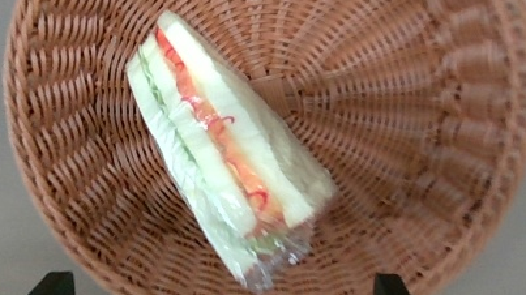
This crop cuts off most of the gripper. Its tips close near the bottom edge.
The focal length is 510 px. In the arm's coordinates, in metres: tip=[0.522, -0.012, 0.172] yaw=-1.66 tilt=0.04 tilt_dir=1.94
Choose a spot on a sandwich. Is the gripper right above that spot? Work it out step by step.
Sandwich: pixel (225, 149)
Spot straight below the gripper: (241, 218)
Error right in the image ≈ -0.009 m
Error up in the image ≈ 0.024 m
Image right, in the arm's axes = (cos(yaw), sin(yaw)) = (cos(-1.66), sin(-1.66)) = (-0.089, -0.996)
Image up, in the arm's axes = (-sin(yaw), cos(yaw)) = (0.996, -0.089)
Move = error right · image right + error up · image up = -0.009 · (-0.089, -0.996) + 0.024 · (0.996, -0.089) = (0.025, 0.007) m
New position = tip + move = (0.522, -0.012) + (0.025, 0.007) = (0.547, -0.005) m
Length of the move = √(0.025² + 0.007²) = 0.026 m
Lined up (within 0.02 m)? 0.026 ≥ 0.02, so no
